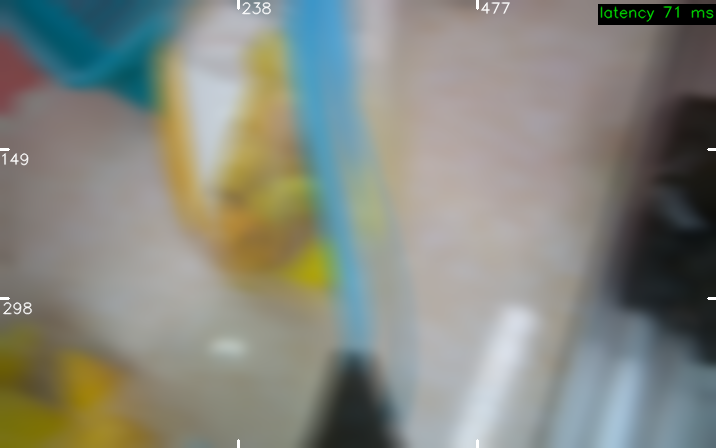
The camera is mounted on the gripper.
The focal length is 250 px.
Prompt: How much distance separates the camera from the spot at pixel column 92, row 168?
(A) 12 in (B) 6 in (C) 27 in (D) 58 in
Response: A

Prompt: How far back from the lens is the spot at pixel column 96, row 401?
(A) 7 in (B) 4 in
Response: A

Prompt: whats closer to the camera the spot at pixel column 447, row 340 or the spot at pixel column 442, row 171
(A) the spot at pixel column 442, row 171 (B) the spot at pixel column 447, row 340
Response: B

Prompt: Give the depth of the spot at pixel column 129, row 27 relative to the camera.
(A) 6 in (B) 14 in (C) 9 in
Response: B

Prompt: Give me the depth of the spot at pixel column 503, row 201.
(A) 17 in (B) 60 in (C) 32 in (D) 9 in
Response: D

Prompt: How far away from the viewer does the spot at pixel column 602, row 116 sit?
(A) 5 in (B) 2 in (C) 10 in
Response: C

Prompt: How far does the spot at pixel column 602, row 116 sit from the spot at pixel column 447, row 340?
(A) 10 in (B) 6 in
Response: A

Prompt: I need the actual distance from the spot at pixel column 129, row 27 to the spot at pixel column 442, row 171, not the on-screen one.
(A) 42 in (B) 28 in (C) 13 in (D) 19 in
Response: D

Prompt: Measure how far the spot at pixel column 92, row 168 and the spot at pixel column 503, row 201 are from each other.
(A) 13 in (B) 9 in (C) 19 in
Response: C

